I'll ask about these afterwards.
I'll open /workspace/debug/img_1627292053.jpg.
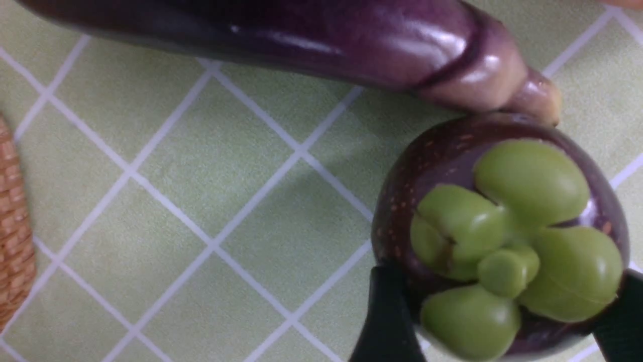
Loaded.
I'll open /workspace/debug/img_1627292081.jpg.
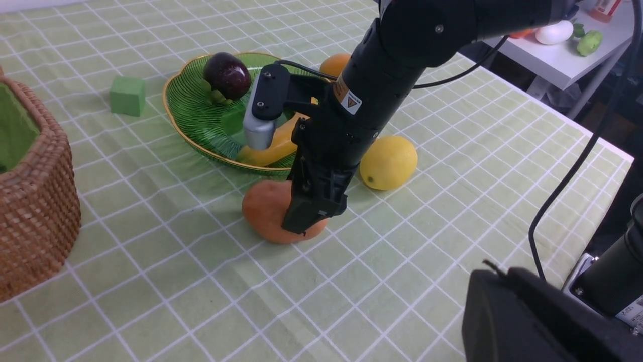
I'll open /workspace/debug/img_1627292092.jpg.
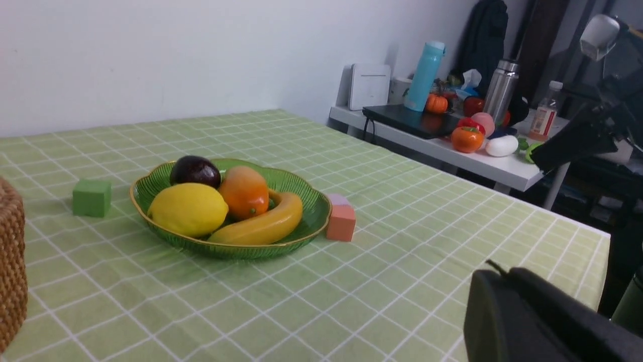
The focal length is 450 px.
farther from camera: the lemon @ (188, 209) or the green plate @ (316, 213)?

the green plate

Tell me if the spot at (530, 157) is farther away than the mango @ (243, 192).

nope

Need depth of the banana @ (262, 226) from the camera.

525 millimetres

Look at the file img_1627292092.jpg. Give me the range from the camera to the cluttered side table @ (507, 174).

1124 millimetres

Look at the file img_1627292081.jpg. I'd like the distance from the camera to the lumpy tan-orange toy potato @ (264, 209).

470 millimetres

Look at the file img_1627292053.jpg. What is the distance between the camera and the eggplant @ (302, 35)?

104 millimetres

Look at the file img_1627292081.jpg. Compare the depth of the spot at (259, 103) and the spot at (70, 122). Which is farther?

the spot at (70, 122)

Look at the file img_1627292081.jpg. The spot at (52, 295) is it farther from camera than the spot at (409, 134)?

nope

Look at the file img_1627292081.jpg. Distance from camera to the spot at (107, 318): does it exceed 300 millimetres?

yep

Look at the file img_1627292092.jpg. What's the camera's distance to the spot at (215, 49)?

965 millimetres

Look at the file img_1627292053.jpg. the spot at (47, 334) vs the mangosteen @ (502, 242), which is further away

the spot at (47, 334)

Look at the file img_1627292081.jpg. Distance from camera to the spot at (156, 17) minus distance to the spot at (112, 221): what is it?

316 millimetres

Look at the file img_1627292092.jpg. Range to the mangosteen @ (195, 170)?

569 millimetres

